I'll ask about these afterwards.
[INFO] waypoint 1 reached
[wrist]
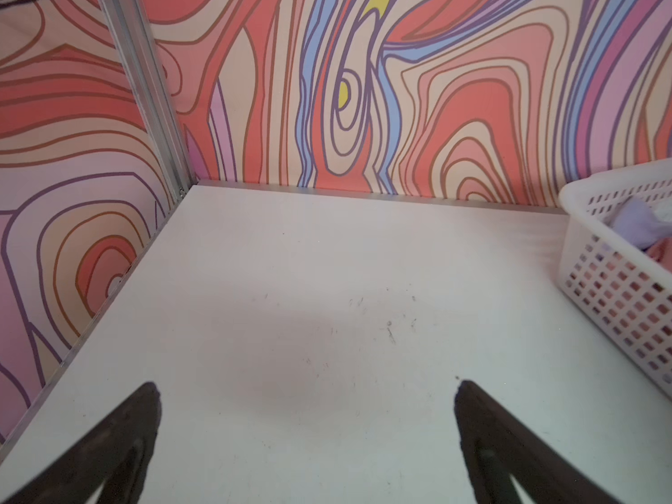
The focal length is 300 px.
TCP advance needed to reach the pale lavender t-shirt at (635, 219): 8.5 inches.
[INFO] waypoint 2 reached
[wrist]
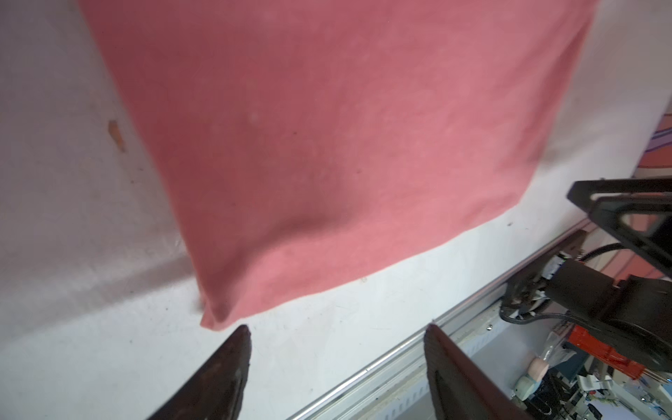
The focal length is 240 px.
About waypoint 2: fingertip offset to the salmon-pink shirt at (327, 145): Left: 0.1 inches / up: 2.5 inches / forward: 1.5 inches.
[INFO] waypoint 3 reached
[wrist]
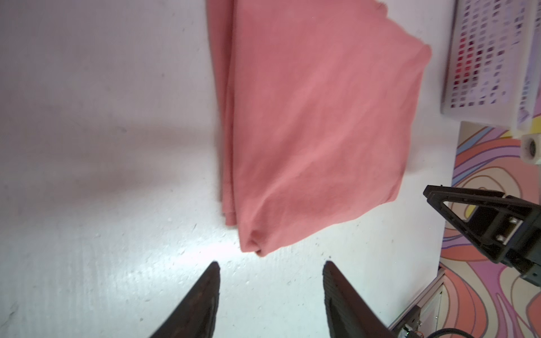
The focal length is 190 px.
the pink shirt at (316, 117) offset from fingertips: Right: 1.6 inches / up: 2.0 inches / forward: 3.8 inches.
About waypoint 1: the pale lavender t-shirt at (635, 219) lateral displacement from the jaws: Right: 13.3 inches.
